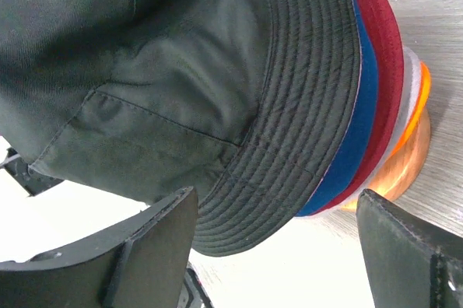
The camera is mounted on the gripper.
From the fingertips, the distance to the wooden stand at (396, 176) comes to 0.192 metres.
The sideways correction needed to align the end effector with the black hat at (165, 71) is 0.060 metres left.
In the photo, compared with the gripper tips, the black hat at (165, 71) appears higher.
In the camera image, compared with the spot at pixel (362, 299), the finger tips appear higher.
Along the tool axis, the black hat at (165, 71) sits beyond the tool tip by 0.069 metres.
